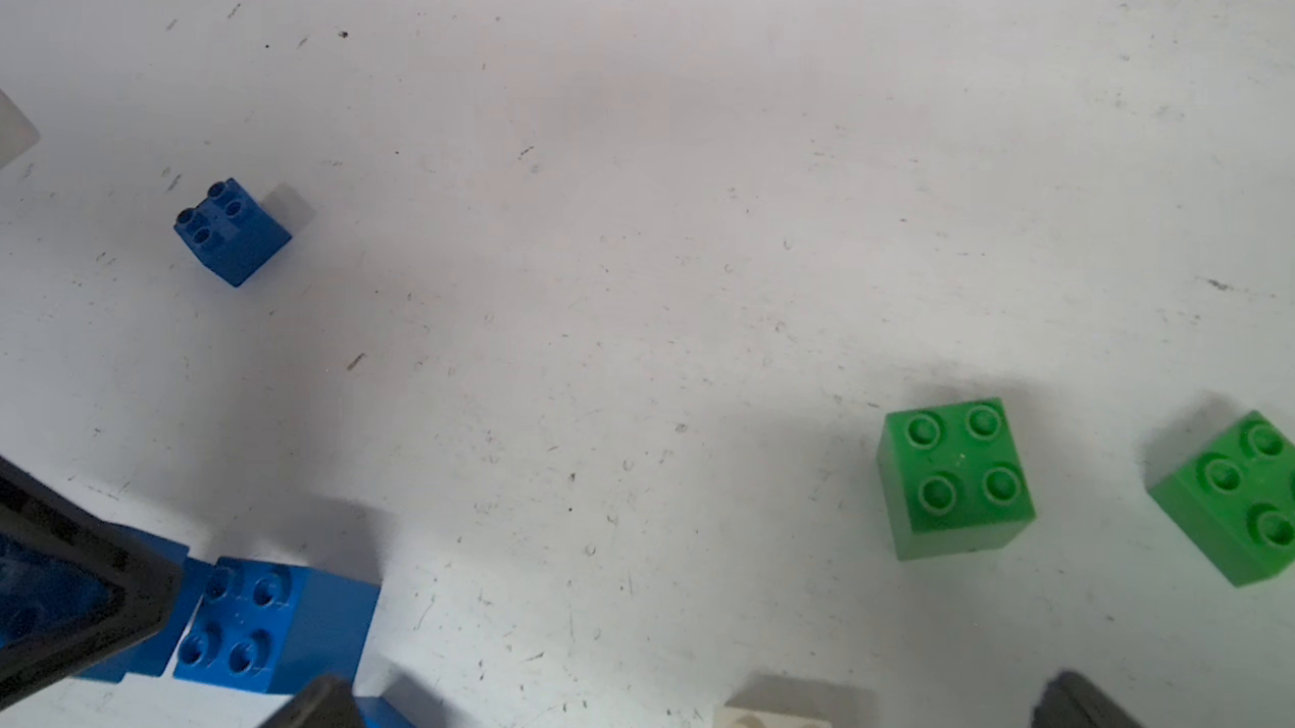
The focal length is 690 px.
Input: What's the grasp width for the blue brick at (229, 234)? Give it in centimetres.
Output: 3.6
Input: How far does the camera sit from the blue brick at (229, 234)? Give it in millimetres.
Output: 293
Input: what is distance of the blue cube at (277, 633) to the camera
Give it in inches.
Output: 7.6
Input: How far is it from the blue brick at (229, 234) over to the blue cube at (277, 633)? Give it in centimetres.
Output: 17.4
